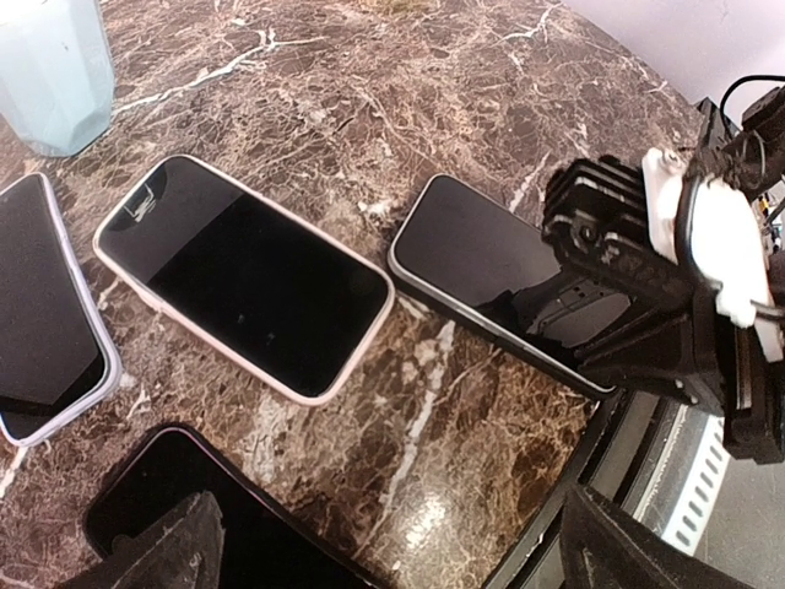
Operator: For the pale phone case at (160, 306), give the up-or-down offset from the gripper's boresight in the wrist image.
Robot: 1.0 centimetres up
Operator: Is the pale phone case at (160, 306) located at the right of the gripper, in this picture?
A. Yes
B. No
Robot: B. No
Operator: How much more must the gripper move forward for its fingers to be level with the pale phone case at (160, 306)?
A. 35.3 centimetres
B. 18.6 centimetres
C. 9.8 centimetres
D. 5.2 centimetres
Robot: C. 9.8 centimetres
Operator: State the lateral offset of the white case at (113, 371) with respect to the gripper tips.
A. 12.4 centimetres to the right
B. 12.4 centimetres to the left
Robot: B. 12.4 centimetres to the left
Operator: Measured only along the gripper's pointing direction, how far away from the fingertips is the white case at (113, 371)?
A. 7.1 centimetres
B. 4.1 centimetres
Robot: A. 7.1 centimetres
